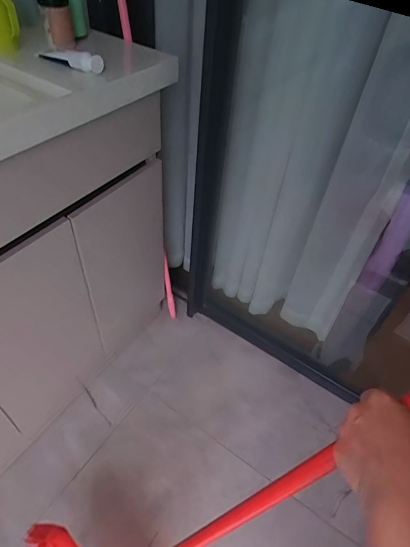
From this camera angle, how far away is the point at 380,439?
0.31m

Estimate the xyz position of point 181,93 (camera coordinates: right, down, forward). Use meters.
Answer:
(-0.065, -0.511, 1.052)

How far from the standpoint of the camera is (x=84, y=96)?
0.73 metres

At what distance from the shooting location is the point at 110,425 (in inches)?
46.32

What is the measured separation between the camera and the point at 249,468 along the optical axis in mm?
1111

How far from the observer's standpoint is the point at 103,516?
3.302ft

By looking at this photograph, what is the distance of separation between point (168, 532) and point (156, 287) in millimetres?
737

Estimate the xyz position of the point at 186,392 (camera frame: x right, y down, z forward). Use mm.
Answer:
(-62, 392, 1248)

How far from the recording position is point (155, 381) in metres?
1.27

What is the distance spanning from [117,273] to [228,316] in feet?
1.39

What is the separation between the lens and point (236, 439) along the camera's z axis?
1.16 m

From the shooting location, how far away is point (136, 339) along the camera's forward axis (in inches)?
53.04

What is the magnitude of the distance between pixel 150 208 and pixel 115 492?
0.83 meters

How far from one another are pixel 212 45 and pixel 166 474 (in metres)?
1.09

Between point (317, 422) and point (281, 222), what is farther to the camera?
point (281, 222)

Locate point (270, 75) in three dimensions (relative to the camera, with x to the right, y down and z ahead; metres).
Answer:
(0.191, -0.580, 1.082)

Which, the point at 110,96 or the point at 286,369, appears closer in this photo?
the point at 110,96

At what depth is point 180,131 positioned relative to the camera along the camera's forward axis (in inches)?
44.69

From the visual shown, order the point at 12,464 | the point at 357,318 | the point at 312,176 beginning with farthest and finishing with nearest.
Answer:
the point at 312,176
the point at 357,318
the point at 12,464

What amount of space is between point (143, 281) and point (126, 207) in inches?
10.97

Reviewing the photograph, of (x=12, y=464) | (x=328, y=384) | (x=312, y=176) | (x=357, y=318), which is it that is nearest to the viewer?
(x=12, y=464)

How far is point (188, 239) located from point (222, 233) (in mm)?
133

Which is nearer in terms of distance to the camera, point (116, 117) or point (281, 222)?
point (116, 117)
